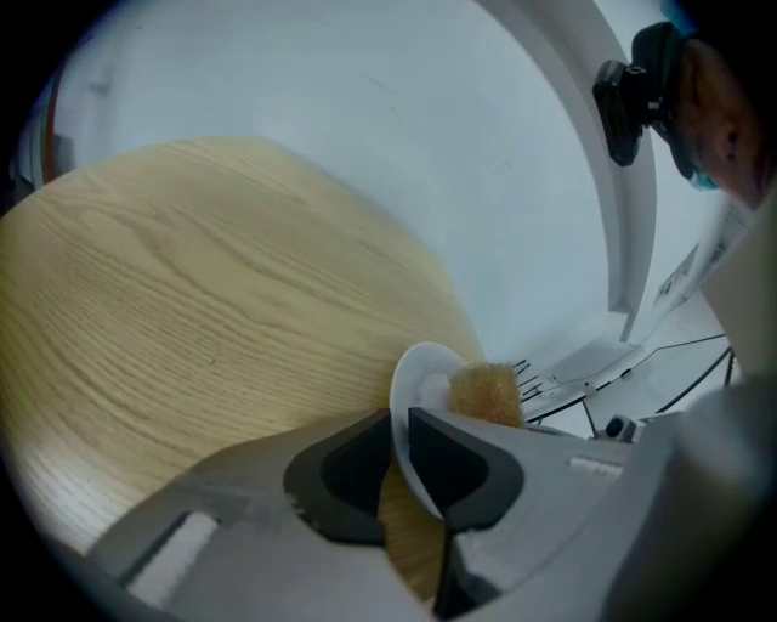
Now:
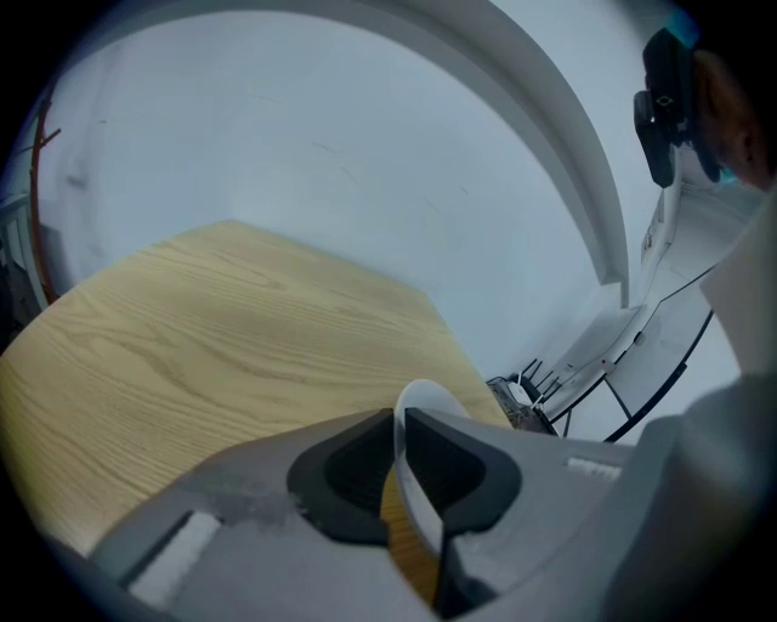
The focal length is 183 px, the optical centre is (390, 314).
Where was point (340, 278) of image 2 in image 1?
[363, 215]
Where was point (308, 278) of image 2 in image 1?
[331, 204]
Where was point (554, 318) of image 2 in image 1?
[554, 325]
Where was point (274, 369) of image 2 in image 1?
[280, 272]
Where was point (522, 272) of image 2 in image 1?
[540, 269]
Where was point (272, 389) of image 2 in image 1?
[273, 290]
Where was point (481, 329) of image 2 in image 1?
[483, 313]
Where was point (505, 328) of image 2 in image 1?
[506, 319]
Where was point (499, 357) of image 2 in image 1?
[491, 346]
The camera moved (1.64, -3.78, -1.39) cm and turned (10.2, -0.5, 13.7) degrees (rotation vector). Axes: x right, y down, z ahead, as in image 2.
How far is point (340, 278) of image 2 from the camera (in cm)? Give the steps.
In image 1: (363, 215)
Lens distortion: too large to triangulate
Depth ~ 35.1 cm
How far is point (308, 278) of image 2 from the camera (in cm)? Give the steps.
In image 1: (331, 204)
Lens distortion: too large to triangulate
Depth ~ 29.4 cm
